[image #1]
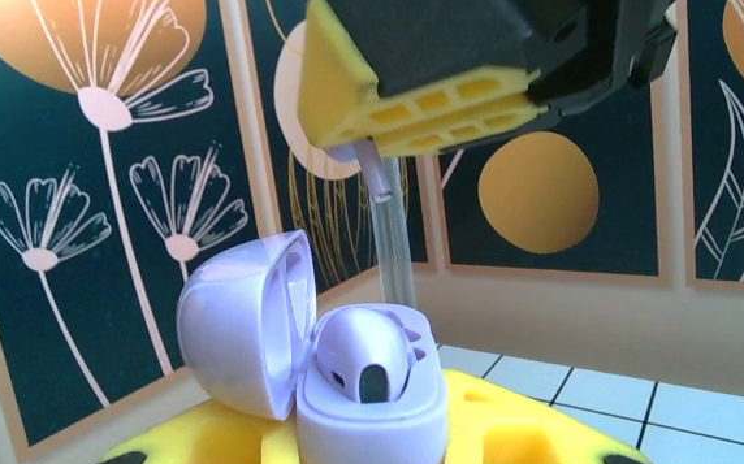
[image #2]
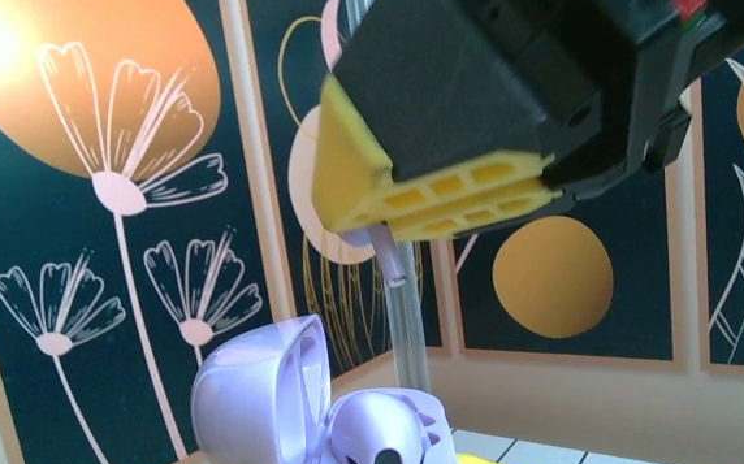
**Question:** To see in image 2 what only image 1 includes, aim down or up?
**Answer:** down

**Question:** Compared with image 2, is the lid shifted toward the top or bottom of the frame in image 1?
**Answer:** top

